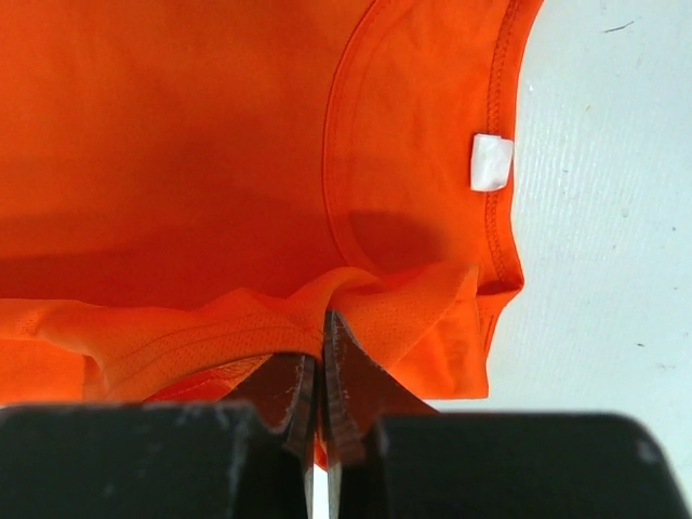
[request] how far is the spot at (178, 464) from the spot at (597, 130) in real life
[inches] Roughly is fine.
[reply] 10 in
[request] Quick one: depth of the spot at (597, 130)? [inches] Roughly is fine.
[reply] 9 in
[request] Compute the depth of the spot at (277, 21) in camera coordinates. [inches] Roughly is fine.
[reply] 8 in
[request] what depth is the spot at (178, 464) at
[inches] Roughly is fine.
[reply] 1 in
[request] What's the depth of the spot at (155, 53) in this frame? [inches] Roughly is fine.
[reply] 8 in
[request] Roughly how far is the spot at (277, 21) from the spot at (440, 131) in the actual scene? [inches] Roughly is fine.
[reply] 3 in
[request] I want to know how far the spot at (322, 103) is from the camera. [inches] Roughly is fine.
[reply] 8 in
